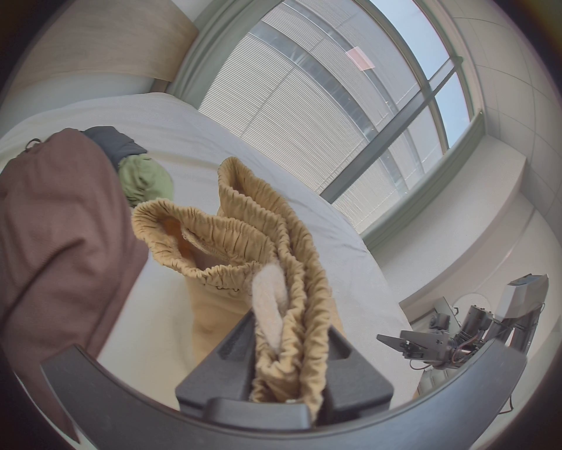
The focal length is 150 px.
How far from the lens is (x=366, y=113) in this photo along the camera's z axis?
1.03m

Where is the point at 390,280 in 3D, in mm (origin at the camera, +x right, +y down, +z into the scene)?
(1356, 688, 1572)

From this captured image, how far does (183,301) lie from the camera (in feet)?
0.53

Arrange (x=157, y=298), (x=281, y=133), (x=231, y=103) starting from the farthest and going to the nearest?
(x=281, y=133)
(x=231, y=103)
(x=157, y=298)

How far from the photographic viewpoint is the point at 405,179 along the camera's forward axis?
138.0cm

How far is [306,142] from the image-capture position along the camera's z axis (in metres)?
1.16

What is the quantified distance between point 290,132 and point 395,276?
1.97 metres

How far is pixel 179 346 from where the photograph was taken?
0.12m

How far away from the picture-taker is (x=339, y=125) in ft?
3.57

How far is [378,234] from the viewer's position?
1.65 meters

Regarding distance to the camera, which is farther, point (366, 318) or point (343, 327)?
point (366, 318)

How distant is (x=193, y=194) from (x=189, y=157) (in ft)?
0.51

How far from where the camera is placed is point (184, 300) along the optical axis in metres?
0.16

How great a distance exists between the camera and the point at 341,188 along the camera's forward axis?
1353 millimetres

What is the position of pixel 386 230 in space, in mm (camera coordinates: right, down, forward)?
(1288, 60, 1625)

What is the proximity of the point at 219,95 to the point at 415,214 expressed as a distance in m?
2.38

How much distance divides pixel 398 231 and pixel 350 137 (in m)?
1.34

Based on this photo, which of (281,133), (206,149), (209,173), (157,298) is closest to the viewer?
(157,298)

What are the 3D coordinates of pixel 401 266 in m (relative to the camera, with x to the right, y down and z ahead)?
(1.482, 0.503, 1.523)

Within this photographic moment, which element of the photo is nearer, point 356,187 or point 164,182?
point 164,182

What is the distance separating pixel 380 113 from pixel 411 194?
937mm

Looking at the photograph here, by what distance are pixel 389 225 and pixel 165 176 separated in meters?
2.04

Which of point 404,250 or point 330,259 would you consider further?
point 404,250
